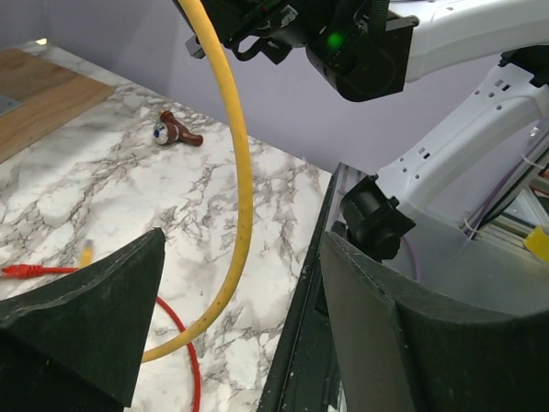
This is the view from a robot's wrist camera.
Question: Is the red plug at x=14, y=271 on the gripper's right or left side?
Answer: left

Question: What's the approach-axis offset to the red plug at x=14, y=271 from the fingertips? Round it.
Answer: approximately 10 centimetres

